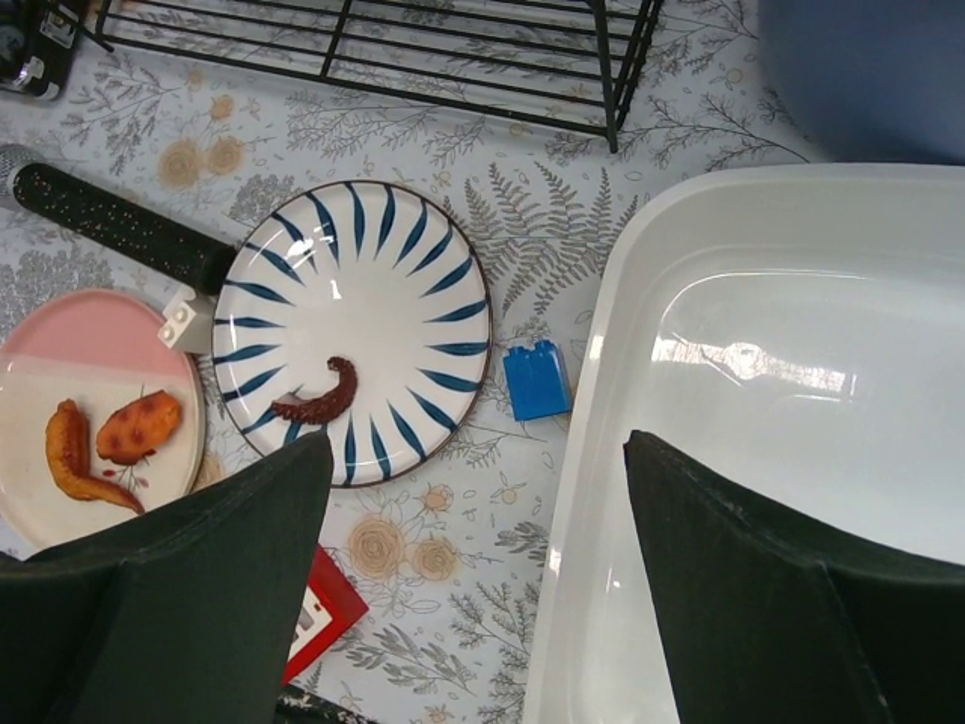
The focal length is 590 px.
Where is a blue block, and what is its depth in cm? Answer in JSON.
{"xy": [534, 370], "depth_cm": 33.9}
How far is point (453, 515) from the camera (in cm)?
37.9
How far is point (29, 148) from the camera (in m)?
0.458
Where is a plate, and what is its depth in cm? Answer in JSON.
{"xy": [359, 272], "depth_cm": 40.0}
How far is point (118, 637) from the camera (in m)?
0.063
